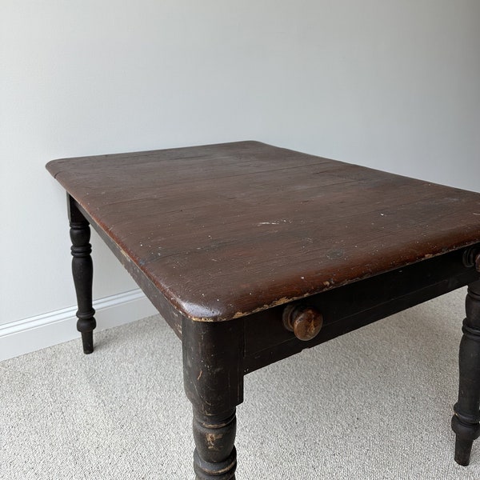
camera-to-round knob at pixel (x=302, y=322) distance (meters) = 1.08
point (x=279, y=268) to the round knob at pixel (x=302, y=322) straight line (meters) = 0.09
which farther point (x=233, y=290) or point (x=345, y=322) = point (x=345, y=322)
distance from point (x=233, y=290) to point (x=159, y=258) (meters) = 0.14
distance from camera to point (x=159, y=258) (meters) = 1.11
sensor-to-point (x=279, y=268) distance (meters) = 1.08
